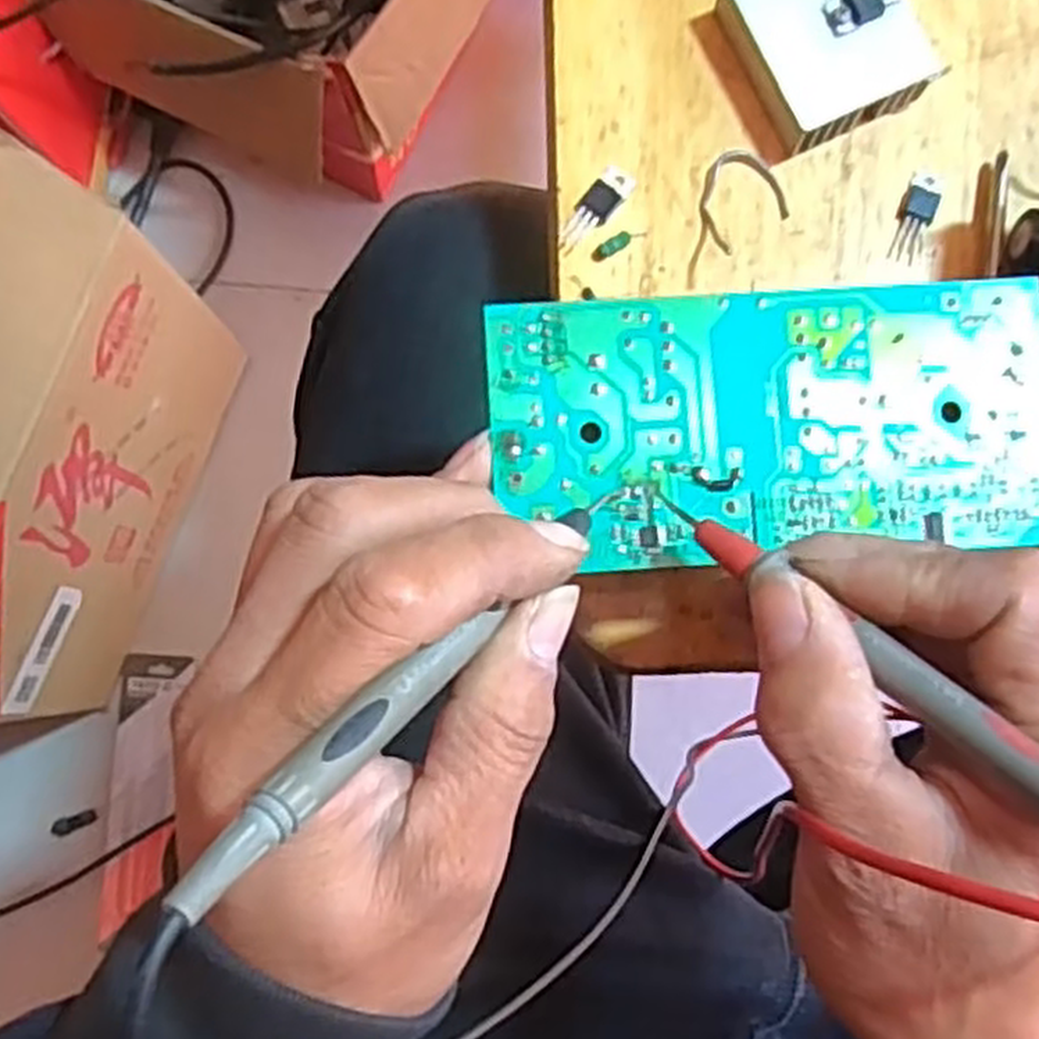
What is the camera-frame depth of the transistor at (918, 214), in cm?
31.7
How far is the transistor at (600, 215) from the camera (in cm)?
31.0
